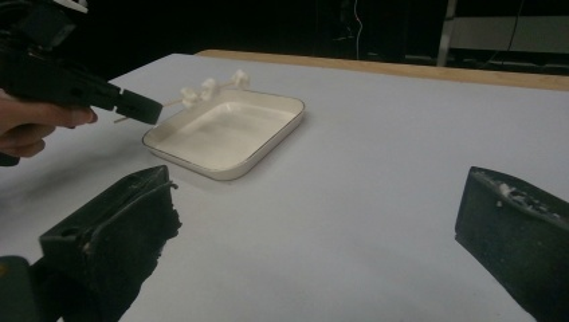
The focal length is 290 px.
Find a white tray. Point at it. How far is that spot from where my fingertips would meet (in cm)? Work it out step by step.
Where the fingertips would meet: at (307, 177), depth ≈ 11.2 cm
White tray: at (220, 136), depth ≈ 34.3 cm
Ahead = object depth - fingertip depth = 34.3 - 11.2 = 23.1 cm
Right of the fingertips ≈ -8.3 cm
Down from the fingertips ≈ -3.5 cm
Distance = √(ahead² + right² + down²) = √(23.1² + (-8.3)² + (-3.5)²) = 24.8 cm
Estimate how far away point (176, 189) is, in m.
0.274
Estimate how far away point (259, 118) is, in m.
0.364
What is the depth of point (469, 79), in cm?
39.4
